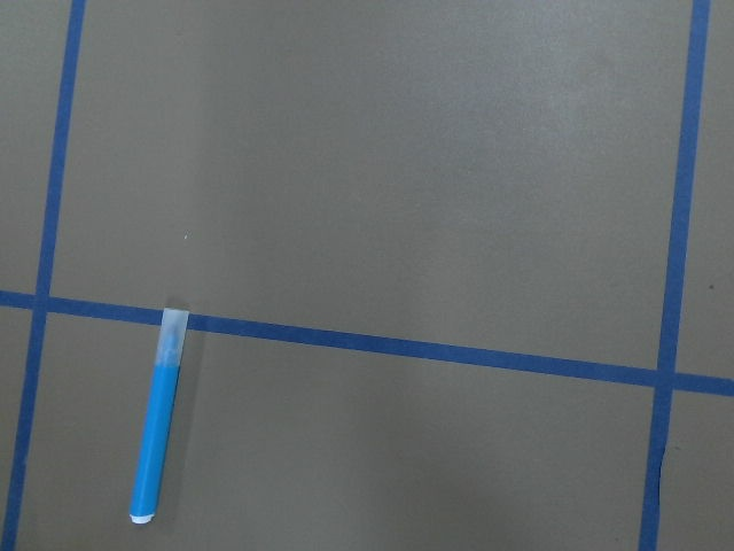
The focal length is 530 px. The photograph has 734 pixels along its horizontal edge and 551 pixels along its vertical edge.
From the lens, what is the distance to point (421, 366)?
323 millimetres

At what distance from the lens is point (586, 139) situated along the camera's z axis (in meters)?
0.320

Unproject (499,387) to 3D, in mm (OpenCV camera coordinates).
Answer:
(79, 68, 317)

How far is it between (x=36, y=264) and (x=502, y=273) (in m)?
0.303

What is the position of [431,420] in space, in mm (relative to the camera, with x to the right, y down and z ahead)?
(39, 89, 320)

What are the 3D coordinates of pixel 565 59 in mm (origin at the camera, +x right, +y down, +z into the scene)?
(122, -131, 323)

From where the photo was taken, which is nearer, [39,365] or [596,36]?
[596,36]

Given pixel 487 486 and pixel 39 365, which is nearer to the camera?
pixel 487 486

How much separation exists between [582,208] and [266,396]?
0.225 metres

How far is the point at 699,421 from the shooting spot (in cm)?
30.5

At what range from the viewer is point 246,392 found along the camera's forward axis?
33.2 centimetres

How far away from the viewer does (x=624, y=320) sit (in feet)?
1.024

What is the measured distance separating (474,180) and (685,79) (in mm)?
138

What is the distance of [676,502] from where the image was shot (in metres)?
0.304

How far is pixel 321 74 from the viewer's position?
33.8 centimetres

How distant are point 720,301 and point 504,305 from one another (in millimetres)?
124

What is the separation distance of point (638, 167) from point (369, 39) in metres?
0.183

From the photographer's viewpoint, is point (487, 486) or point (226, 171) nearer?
point (487, 486)

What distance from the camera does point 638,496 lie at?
30.6 centimetres

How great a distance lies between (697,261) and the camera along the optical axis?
310mm
